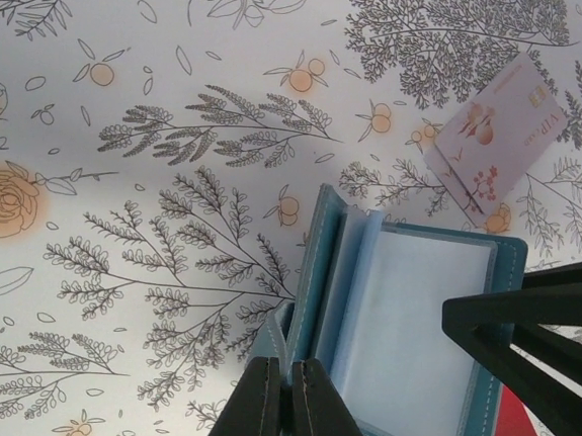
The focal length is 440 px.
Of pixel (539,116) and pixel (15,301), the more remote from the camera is pixel (539,116).
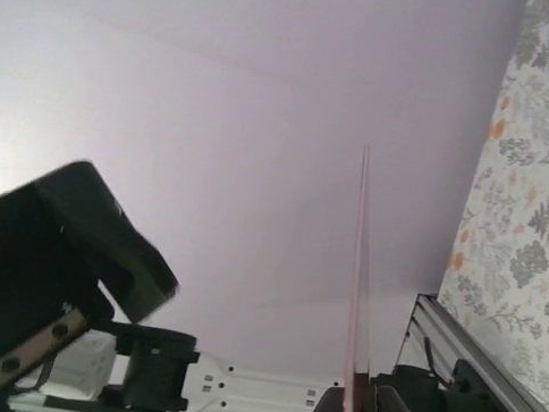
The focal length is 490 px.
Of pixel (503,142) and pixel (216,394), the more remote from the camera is pixel (503,142).
